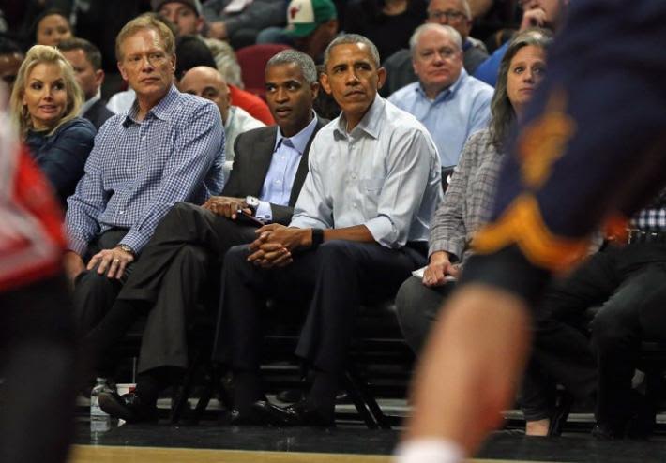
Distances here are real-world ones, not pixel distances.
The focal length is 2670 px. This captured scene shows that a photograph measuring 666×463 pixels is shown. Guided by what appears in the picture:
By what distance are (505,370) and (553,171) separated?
0.89ft

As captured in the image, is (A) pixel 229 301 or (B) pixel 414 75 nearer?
(A) pixel 229 301

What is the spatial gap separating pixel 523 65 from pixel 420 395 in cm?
804

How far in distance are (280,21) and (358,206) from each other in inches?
345

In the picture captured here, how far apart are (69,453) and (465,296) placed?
0.78m

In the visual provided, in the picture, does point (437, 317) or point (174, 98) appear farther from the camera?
point (174, 98)

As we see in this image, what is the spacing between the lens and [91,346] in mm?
11531

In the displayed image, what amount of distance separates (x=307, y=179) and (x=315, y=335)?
147cm

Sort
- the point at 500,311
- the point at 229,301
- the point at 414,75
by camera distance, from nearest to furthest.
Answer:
the point at 500,311
the point at 229,301
the point at 414,75

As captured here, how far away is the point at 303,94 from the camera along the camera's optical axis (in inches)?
520

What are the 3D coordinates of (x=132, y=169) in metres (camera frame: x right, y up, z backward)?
(-0.95, 0.30, -12.64)

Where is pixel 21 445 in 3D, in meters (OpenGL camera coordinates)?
(-0.44, -0.30, -3.76)

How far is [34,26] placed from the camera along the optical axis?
19734mm

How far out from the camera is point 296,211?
12.0 meters

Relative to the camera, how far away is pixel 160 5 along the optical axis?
62.8 ft

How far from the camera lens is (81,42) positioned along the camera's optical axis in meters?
16.1

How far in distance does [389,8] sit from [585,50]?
49.4 feet

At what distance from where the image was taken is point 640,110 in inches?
133

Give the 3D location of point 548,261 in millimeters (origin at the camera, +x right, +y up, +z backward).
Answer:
(273, -37, -3385)

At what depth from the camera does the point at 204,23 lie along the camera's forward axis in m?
20.2

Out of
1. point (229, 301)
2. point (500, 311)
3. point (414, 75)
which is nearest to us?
point (500, 311)

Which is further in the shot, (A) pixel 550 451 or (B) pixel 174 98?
(B) pixel 174 98

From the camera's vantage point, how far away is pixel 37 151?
13266mm
